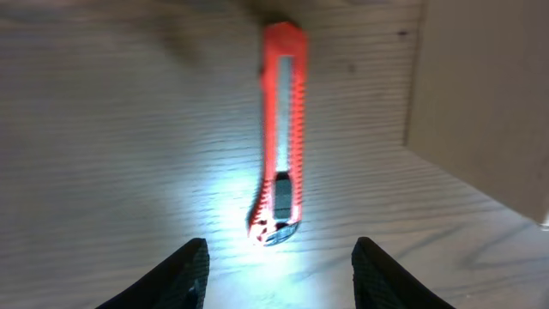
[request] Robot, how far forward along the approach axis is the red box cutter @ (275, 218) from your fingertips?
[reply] The red box cutter @ (275, 218) is 8.2 centimeters ahead.
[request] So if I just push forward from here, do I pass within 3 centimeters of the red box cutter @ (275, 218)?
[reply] no
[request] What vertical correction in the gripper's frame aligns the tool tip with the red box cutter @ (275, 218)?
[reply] In the gripper's own frame, the vertical correction needed to align with the red box cutter @ (275, 218) is 5.1 centimeters down.
